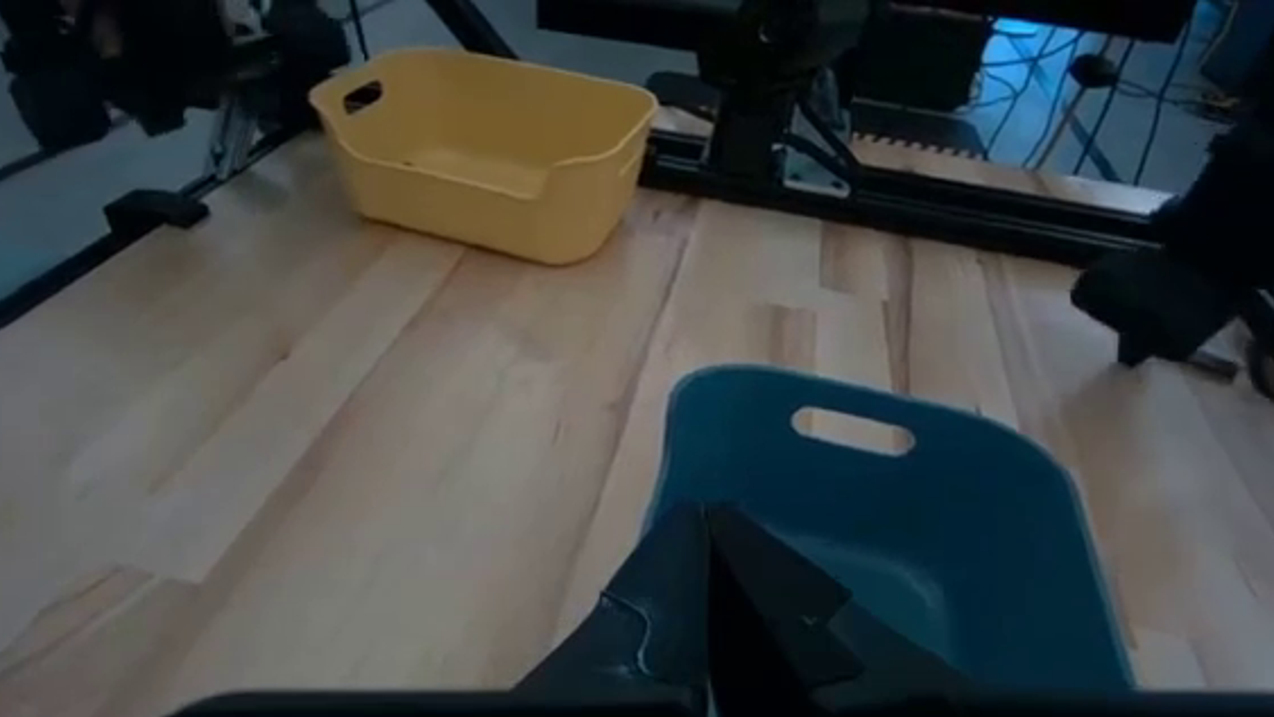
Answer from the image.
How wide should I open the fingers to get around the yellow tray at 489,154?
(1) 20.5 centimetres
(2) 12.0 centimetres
1
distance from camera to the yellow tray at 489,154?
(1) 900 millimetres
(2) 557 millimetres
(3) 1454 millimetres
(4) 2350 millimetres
2
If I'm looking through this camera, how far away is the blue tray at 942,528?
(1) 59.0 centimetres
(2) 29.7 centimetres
2
